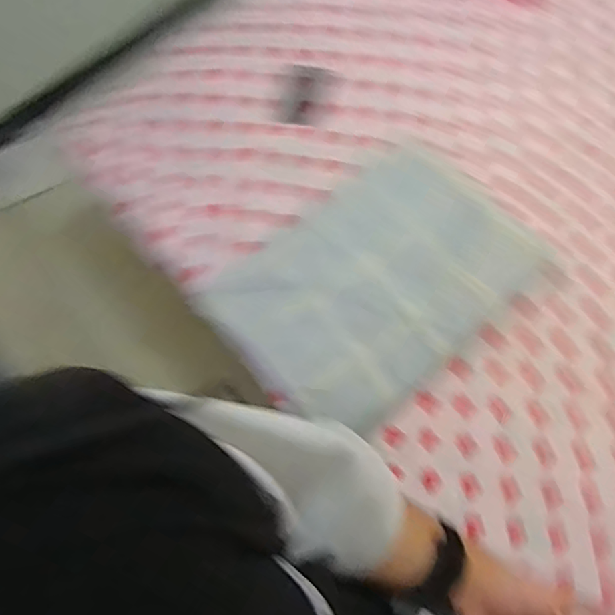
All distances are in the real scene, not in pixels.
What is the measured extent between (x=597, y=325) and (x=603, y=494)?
13.75 inches

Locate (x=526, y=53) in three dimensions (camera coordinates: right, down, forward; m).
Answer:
(0.587, -0.676, 1.350)

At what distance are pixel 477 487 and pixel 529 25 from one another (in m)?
1.210

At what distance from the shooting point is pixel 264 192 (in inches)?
49.71

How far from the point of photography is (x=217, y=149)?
1311 millimetres

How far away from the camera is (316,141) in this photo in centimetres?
129.2

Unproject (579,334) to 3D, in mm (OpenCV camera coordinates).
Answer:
(593, 60, 1082)

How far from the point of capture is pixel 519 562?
0.958 m

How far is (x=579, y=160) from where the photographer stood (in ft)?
3.915

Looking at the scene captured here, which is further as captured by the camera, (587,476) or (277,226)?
(277,226)

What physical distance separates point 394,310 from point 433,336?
0.097 m

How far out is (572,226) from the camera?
111.6 cm

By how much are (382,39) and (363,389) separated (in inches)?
38.18

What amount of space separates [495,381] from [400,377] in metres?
0.209

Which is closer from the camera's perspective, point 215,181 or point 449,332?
point 449,332

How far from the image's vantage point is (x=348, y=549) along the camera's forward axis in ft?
1.397

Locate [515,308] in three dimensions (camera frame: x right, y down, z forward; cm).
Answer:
(45.8, 0.4, 110.2)

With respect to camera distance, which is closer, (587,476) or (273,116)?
(587,476)

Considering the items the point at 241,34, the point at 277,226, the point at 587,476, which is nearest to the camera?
the point at 587,476

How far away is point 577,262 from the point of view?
1096 mm

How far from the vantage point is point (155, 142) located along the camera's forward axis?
1.324 meters

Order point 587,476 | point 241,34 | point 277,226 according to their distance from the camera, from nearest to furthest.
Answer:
point 587,476
point 277,226
point 241,34

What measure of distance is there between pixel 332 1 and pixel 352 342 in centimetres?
96.3
